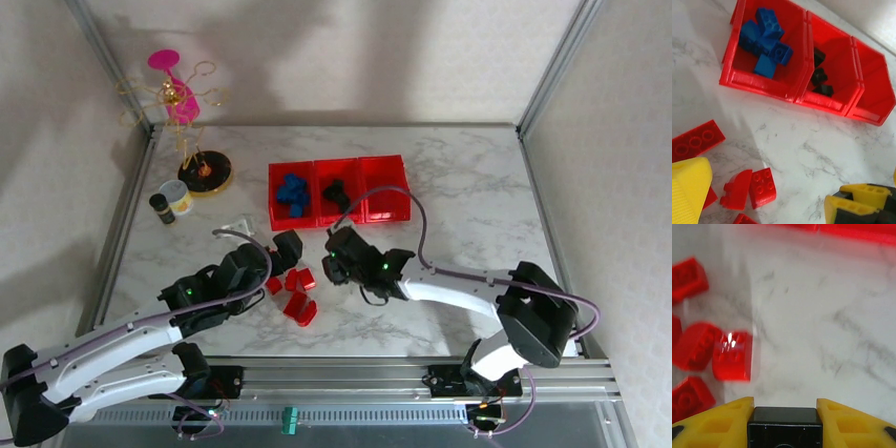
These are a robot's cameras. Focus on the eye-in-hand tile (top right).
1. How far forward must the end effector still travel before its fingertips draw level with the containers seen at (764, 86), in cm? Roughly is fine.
20 cm.
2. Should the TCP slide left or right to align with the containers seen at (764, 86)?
Left.
